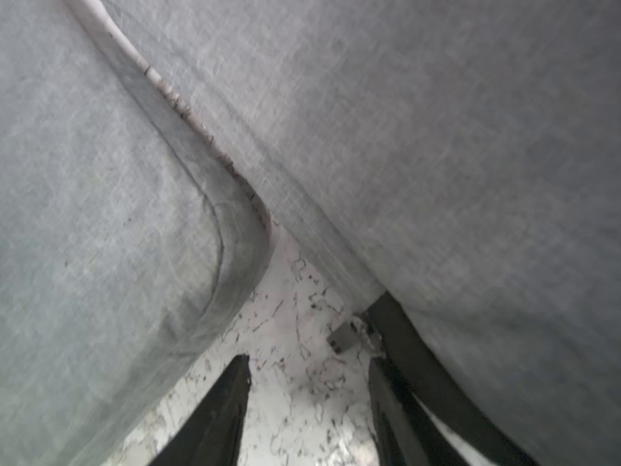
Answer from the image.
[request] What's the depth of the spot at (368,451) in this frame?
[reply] 102 millimeters
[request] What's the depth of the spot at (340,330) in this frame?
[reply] 108 millimeters
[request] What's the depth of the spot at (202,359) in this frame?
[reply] 131 millimeters
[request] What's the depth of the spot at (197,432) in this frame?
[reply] 63 millimeters
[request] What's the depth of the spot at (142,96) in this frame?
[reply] 113 millimeters
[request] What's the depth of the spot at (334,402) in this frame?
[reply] 107 millimeters
